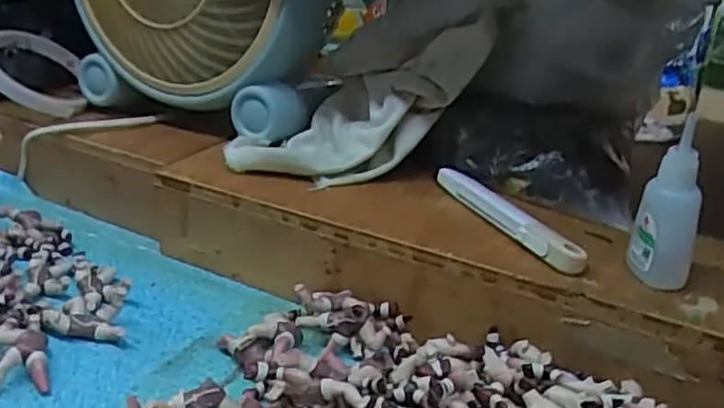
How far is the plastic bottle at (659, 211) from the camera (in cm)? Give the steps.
Opposite edges: (692, 112), (661, 290)
Actual span ~ 8.2 cm
Span in the image = sqrt((692 - 661)**2 + (290 - 112)**2) = 181 px
Focal length ~ 680 px
Distance from the camera = focal length * actual span / span in the image = 680 * 8.2 / 181 = 30.8 cm
